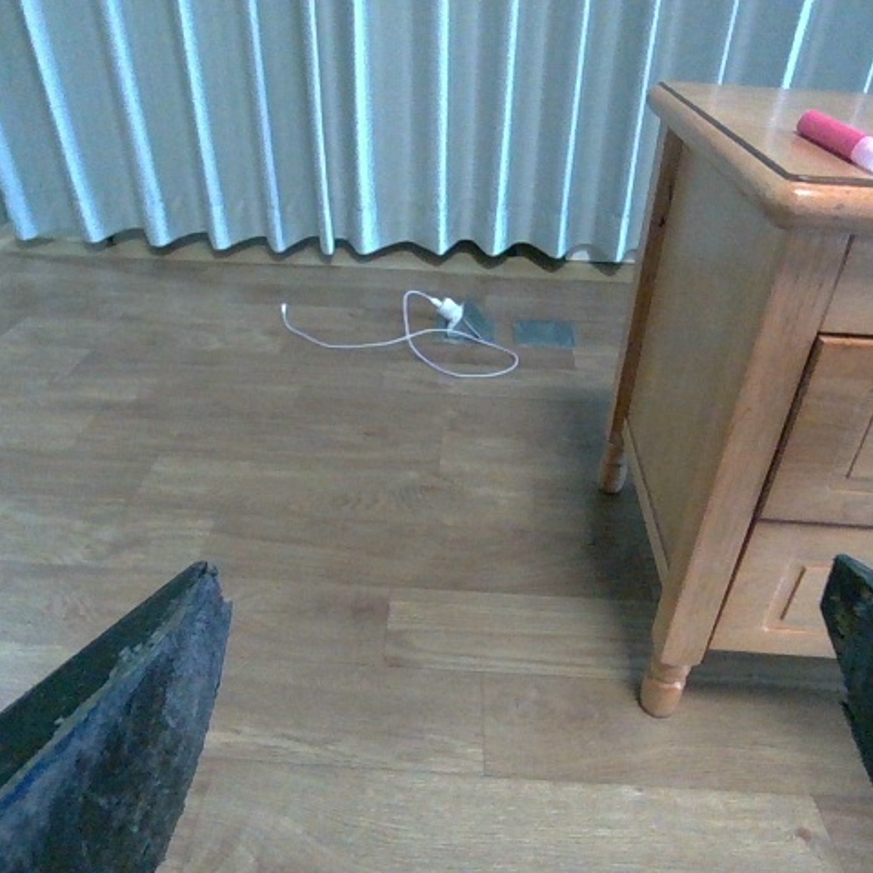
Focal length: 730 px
The side of the gripper that the pink marker at (x=868, y=153) is on is the right.
The side of the gripper that the dresser at (x=822, y=377) is on is the right.
In the gripper's forward direction, the gap from the tips to the pink marker at (x=868, y=153) measures 36cm.
In the gripper's forward direction, the gap from the tips to the dresser at (x=822, y=377) measures 35cm.
